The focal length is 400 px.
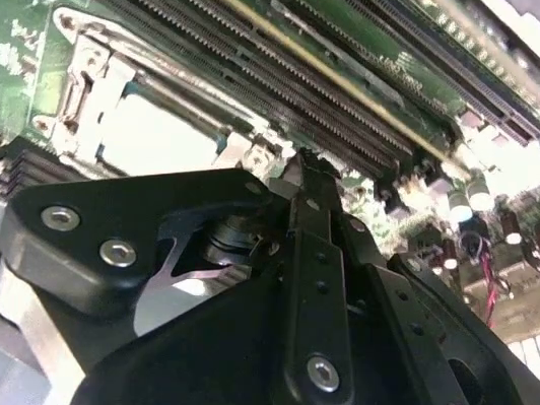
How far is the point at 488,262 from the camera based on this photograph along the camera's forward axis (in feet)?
0.518

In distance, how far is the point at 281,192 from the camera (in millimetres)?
127

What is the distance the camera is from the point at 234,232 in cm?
10.8

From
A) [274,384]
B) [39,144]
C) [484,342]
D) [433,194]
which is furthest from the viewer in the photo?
[39,144]

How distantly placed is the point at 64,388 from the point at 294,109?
0.361ft

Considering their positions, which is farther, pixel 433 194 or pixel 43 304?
pixel 433 194

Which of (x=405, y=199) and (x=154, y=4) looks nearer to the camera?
(x=154, y=4)

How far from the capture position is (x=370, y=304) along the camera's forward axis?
0.298 feet

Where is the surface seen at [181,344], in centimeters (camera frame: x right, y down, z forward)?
(-1.4, 2.2, 6.4)

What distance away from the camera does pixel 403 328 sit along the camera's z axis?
0.259 ft

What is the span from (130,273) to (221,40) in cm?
9.0

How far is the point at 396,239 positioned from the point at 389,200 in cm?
4.3

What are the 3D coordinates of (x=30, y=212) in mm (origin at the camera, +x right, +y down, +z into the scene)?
(-41, 2, 70)

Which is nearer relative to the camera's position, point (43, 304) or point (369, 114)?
point (43, 304)

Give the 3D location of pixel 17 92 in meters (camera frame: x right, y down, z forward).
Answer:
(-0.104, -0.045, 0.166)

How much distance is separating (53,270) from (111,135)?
108 mm

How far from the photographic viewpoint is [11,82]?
16.3 centimetres

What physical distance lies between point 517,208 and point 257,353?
0.462 feet

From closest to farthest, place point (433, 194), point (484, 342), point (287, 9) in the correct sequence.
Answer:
point (484, 342) → point (287, 9) → point (433, 194)

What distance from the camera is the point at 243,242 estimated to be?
0.110 meters

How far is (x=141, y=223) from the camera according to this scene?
80mm

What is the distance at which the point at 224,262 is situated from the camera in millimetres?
111

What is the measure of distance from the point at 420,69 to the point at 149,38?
0.090 m
